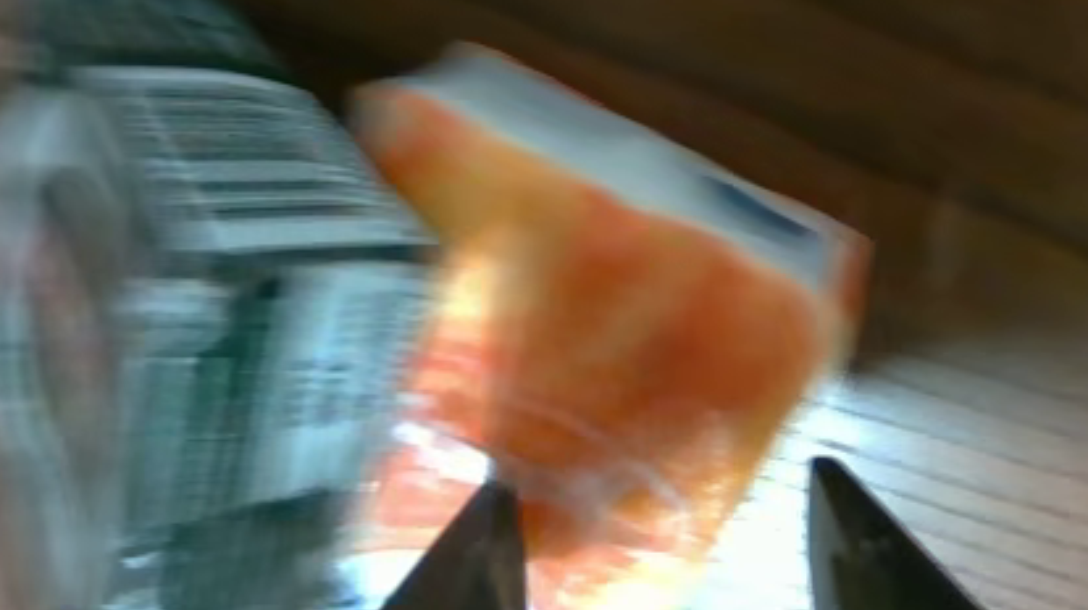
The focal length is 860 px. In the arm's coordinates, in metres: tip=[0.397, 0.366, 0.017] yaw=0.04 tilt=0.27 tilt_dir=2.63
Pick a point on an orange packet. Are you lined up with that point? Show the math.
Orange packet: at (608, 332)
Spot straight below the gripper: (639, 546)
Gap right in the picture ~ -0.003 m
Gap up in the picture ~ 0.027 m
Picture right, in the arm's axes = (cos(yaw), sin(yaw)) = (cos(0.04), sin(0.04)) = (0.999, 0.040)
Picture up, in the arm's axes = (-sin(yaw), cos(yaw)) = (-0.040, 0.999)
Move = gap right * picture right + gap up * picture up = -0.003 * (0.999, 0.040) + 0.027 * (-0.040, 0.999) = (-0.004, 0.027) m
New position = tip + move = (0.397, 0.366) + (-0.004, 0.027) = (0.393, 0.393) m
Distance to move = sqrt((-0.004)**2 + 0.027**2) = 0.027 m
Lined up (within 0.02 m)? 0.027 >= 0.02, so no
